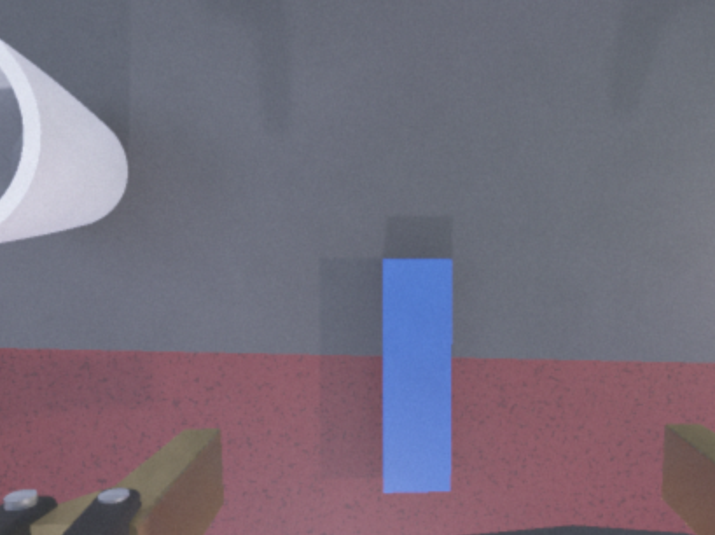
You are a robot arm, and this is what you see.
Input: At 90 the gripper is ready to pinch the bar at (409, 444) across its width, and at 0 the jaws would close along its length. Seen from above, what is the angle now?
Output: 90°
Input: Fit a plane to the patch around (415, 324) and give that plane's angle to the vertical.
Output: 90°
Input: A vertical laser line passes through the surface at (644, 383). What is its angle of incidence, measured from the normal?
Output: 0°
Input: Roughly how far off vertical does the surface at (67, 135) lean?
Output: 5°
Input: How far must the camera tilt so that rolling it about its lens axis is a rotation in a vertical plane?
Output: 88°
